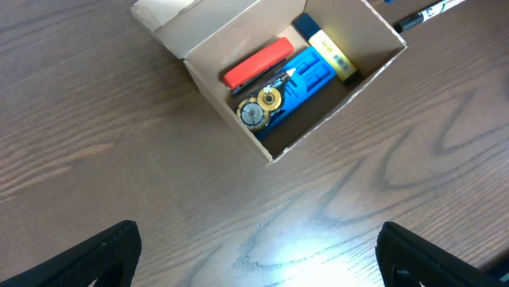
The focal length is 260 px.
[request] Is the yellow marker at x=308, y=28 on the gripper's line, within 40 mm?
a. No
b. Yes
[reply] a. No
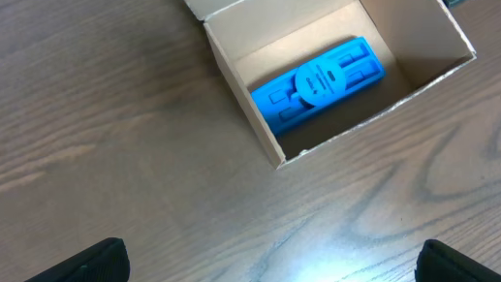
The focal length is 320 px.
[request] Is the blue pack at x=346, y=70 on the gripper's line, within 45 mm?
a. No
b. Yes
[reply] a. No
